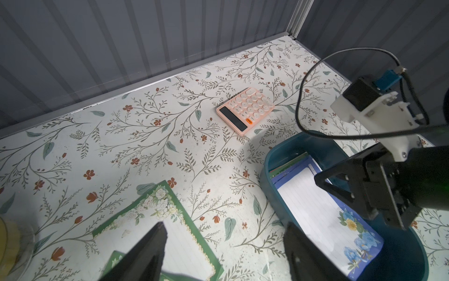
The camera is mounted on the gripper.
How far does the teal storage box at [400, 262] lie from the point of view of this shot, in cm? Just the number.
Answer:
24.1
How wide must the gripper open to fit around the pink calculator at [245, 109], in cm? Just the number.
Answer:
8.5
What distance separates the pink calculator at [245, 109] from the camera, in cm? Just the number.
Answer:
37.7
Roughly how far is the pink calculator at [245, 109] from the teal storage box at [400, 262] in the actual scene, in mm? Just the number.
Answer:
355
